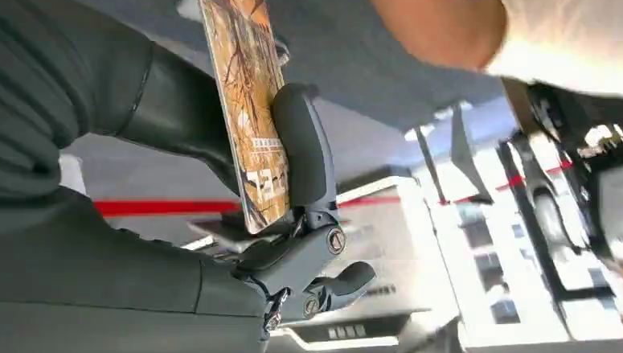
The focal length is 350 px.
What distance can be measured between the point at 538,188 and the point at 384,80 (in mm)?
1265

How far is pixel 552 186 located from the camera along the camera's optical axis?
1.467m

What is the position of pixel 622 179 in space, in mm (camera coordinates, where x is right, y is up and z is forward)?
(1168, -13, 1324)

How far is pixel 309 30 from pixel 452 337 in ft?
8.426

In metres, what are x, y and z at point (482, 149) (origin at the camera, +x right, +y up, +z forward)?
(2.395, 0.369, 4.925)

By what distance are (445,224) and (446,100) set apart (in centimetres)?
249.5

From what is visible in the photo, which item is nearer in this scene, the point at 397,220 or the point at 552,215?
the point at 552,215

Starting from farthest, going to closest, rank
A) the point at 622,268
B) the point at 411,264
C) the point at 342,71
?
the point at 411,264 > the point at 342,71 > the point at 622,268

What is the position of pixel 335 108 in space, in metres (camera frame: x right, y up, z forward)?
(0.184, 0.519, 2.703)

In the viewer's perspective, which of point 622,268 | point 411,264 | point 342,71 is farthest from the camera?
point 411,264

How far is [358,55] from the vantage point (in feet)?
6.651

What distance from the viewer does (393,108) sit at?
2.991m

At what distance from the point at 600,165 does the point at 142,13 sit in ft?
6.429

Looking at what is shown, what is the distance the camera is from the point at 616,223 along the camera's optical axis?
130.2 cm

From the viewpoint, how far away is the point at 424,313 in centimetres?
455.8

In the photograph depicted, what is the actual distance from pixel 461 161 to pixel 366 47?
178.7cm

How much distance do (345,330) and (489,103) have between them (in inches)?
140.21

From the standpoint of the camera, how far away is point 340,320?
5030 mm

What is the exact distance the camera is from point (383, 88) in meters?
2.545

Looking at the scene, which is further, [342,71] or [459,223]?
[459,223]

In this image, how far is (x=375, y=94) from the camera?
263.2 cm

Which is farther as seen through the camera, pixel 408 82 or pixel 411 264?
pixel 411 264

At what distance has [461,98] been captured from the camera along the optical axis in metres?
3.186
